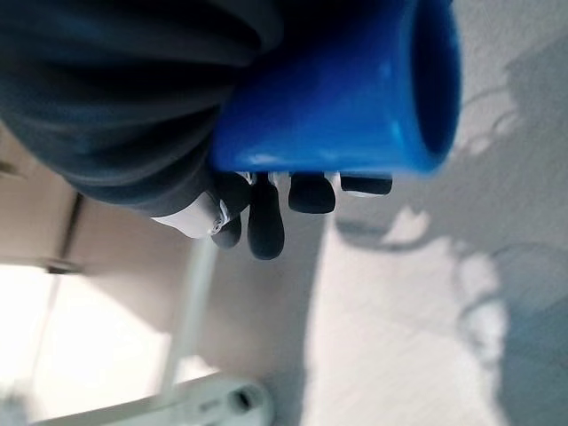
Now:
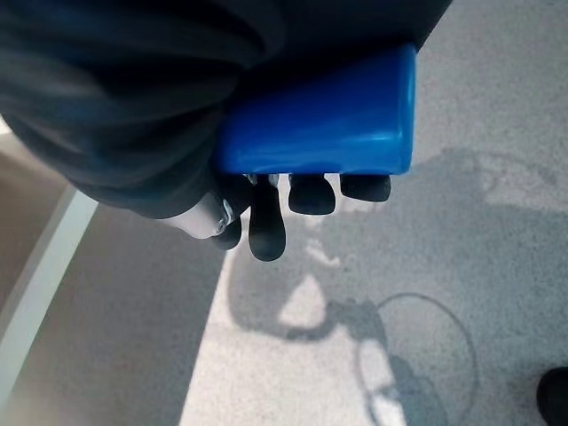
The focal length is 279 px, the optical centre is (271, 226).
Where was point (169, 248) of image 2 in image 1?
hidden
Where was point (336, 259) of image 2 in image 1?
hidden
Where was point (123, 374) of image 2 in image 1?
hidden
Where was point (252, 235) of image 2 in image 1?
on the gripper
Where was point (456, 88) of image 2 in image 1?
out of view
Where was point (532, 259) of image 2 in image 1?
out of view
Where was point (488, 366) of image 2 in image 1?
out of view
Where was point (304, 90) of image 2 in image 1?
moved
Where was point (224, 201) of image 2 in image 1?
on the gripper
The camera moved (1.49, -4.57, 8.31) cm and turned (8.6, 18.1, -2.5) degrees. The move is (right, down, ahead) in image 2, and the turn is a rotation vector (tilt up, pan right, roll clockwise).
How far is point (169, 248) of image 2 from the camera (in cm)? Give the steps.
In image 1: hidden, so can't triangulate
Estimated depth ≈ 48.5 cm
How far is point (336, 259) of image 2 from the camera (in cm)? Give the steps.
In image 1: hidden, so can't triangulate
Estimated depth ≈ 41.4 cm
